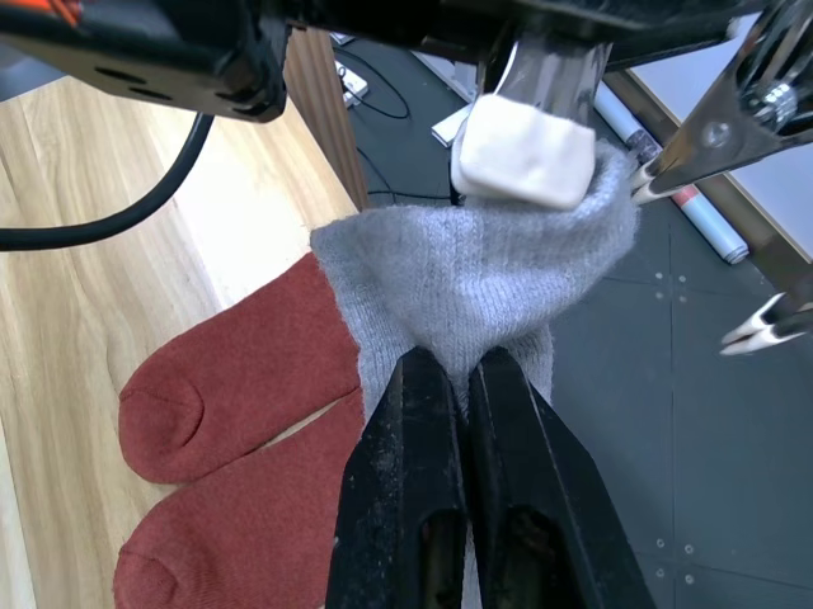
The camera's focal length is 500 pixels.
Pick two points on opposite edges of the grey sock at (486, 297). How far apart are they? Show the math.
Actual size: about 5.3 cm
Opposite edges: (354, 338), (622, 257)
Size in pixels = sqrt((622 - 354)^2 + (338 - 257)^2) = 280 px
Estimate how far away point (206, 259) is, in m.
0.312
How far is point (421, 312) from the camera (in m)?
0.085
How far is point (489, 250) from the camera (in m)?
0.081
